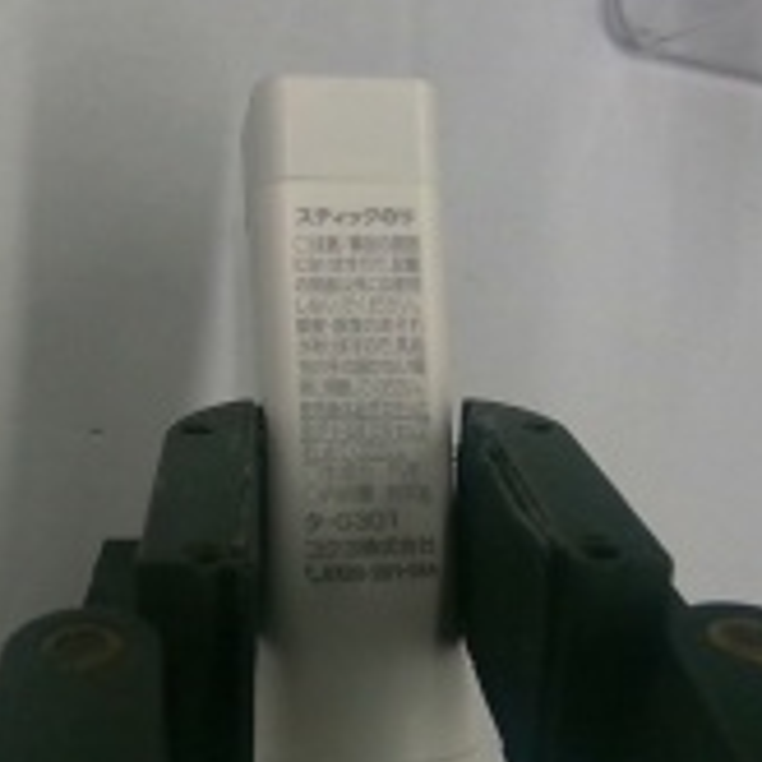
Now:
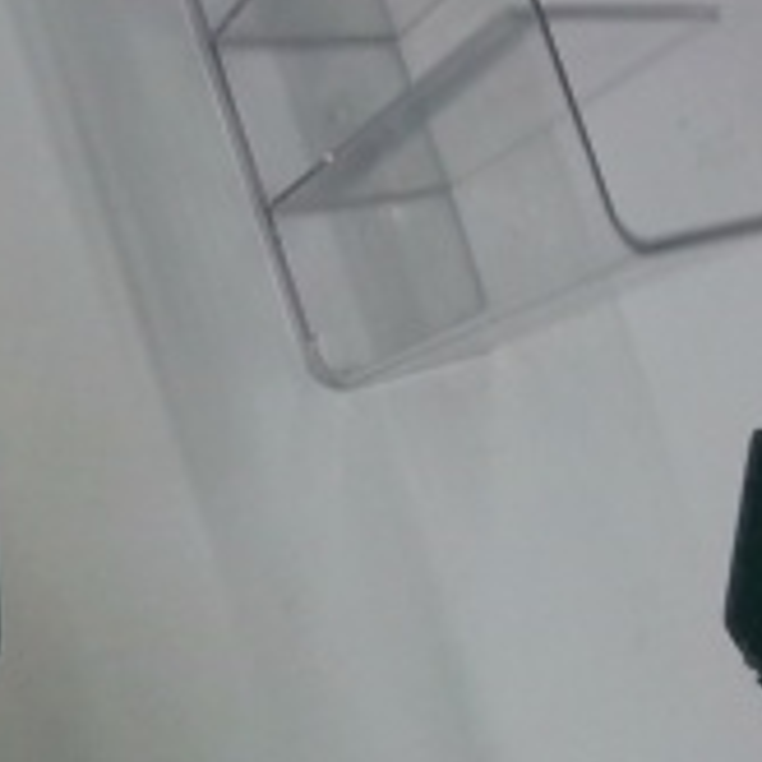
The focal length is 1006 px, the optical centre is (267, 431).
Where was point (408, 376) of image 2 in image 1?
[710, 79]
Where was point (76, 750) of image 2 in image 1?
[162, 325]
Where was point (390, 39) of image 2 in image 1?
out of view
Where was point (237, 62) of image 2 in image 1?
out of view
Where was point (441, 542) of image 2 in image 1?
[666, 294]
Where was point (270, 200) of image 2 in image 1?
out of view
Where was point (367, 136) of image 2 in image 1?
out of view
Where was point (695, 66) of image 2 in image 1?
out of view
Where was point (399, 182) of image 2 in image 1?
out of view
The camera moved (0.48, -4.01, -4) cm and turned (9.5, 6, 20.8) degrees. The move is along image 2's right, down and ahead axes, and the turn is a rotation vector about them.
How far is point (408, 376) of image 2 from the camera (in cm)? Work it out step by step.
Same point in image 1: (710, 79)
Lens distortion: small
Corrected for the turn = (710, 79) rotated by (-9.5, -6, -20.8) degrees = (462, 159)
Parallax in y = 159 - 376 = -217 px
Pixels from centre = 159 - 431 = -272 px
Depth = (focal length * move down - pixels from centre * move ahead) / parallax = (1006 * (-4.01) - (-272) * (-4)) / (-217) = (-4034.06 - 1088) / (-217) = -5122.06 / (-217) = 23.6 cm
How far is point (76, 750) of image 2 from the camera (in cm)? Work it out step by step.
Same point in image 1: (162, 325)
Lens distortion: small
Corrected for the turn = (162, 325) rotated by (-9.5, -6, -20.8) degrees = (55, 553)
Parallax in y = 553 - 750 = -197 px
Pixels from centre = 553 - 431 = 122 px
Depth = (focal length * move down - pixels from centre * move ahead) / parallax = (1006 * (-4.01) - 122 * (-4)) / (-197) = (-4034.06 - (-488)) / (-197) = -3546.06 / (-197) = 18.0 cm
